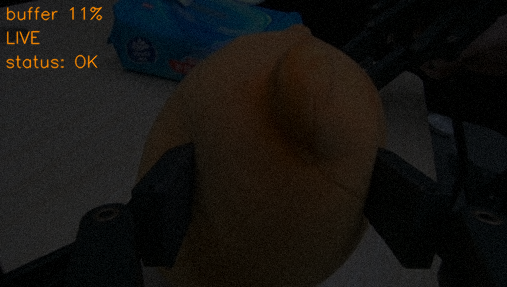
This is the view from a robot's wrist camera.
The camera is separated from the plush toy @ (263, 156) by 7 cm.
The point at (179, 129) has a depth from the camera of 9 cm.
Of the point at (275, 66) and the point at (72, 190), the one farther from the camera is the point at (72, 190).
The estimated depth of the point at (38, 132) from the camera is 21 cm.
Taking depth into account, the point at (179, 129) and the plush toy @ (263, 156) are 3 cm apart.
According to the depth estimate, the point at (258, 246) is 8 cm from the camera.
